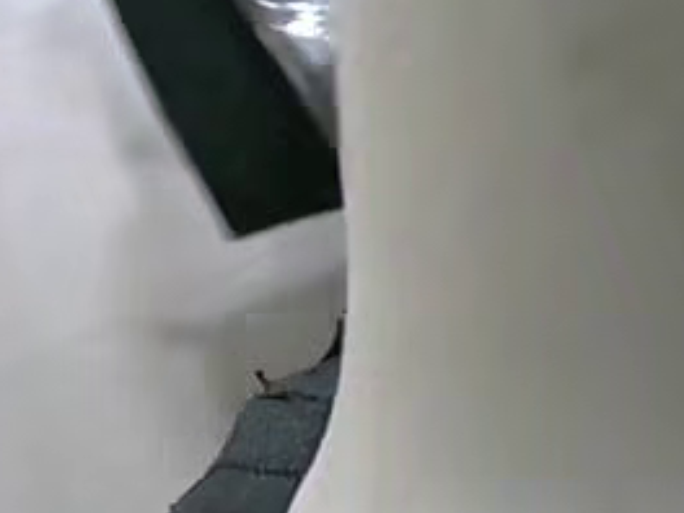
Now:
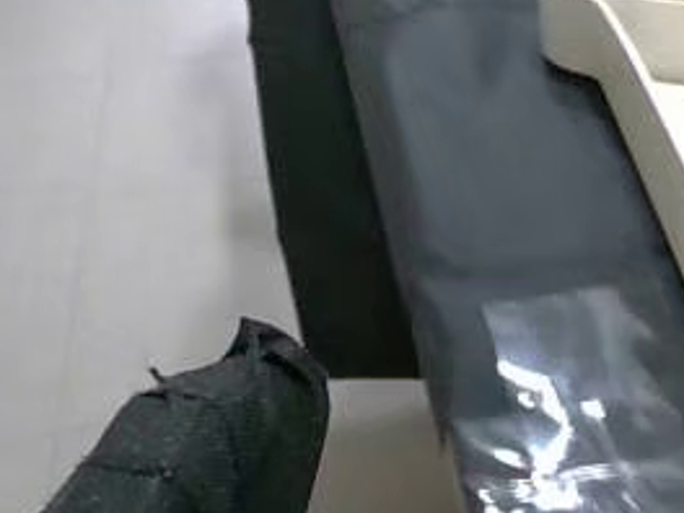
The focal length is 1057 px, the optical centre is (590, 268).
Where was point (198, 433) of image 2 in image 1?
on the gripper
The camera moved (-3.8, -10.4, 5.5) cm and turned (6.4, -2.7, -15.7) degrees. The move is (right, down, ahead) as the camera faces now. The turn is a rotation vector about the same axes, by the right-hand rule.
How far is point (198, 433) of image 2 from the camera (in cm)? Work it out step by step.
Match in image 1: it moves with the camera, so can't triangulate
Estimated depth ≈ 7.9 cm
